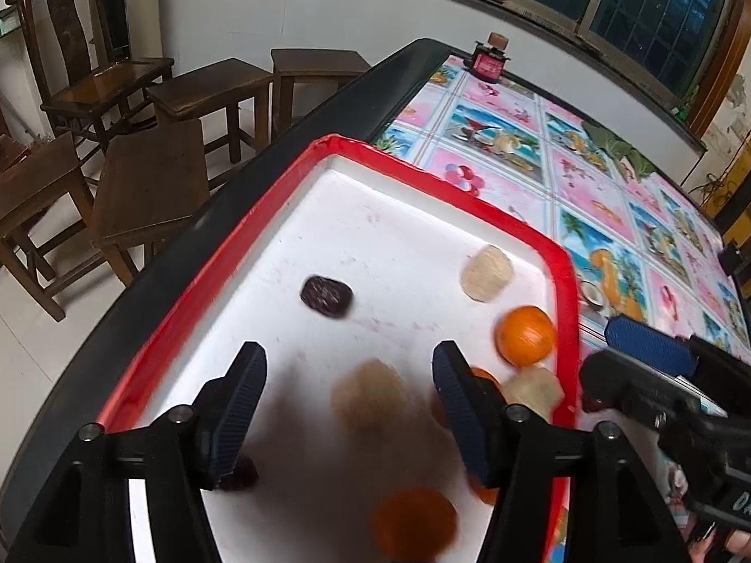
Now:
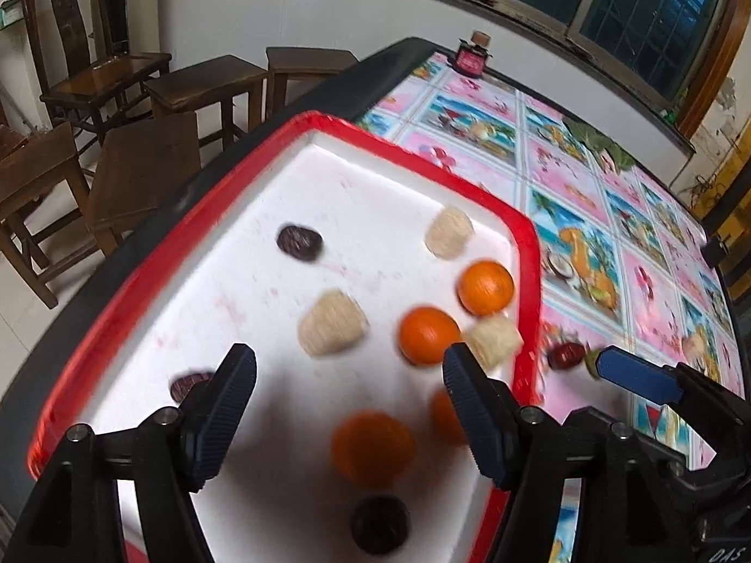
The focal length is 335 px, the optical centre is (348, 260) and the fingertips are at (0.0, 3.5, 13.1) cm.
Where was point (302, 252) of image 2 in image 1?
[331, 309]
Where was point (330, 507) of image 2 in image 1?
[359, 553]
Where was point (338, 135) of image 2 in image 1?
[360, 160]
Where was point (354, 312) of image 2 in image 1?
[392, 381]
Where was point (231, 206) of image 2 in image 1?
[248, 253]
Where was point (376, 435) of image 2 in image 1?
[416, 510]
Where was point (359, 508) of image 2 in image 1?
out of view
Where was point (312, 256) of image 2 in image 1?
[341, 312]
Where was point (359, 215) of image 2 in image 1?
[388, 255]
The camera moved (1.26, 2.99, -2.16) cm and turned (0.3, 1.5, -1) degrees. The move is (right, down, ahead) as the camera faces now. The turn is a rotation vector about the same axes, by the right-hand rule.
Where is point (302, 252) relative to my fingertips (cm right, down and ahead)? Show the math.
Match in image 1: (331, 309)
Lens distortion: small
Corrected for the turn = (331, 309) rotated by (-0.3, -1.5, 1) degrees = (321, 310)
Parallax in y = 310 - 252 = 58 px
Pixels from centre = 310 - 260 = 50 px
Depth = (focal length * move down - pixels from centre * move ahead) / parallax = (335 * 2.99 - 50 * (-2.16)) / 58 = (1001.65 - (-108)) / 58 = 1109.65 / 58 = 19.1 cm
Right of the camera = (x - centre x) * depth / focal length = (302 - 348) * 19.1 / 335 = -2.6 cm
Down from the camera = (y - centre y) * depth / focal length = (252 - 260) * 19.1 / 335 = -0.5 cm
Offset = (right, down, depth) - fingertips = (-2.6, -0.5, 19.1) - (0.0, 3.5, 13.1) = (-2.6, -4.0, 6.0) cm
Between the fingers? no
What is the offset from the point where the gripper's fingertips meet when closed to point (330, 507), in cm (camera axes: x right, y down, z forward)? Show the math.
Match in image 1: (359, 553)
Lens distortion: too large to triangulate
Depth by eye ~ 12.2 cm
Right of the camera ~ -0.8 cm
Down from the camera ~ 11.2 cm
Offset = (right, down, depth) - fingertips = (-0.8, 11.2, 12.2) - (0.0, 3.5, 13.1) = (-0.8, 7.7, -0.9) cm
Between the fingers? no
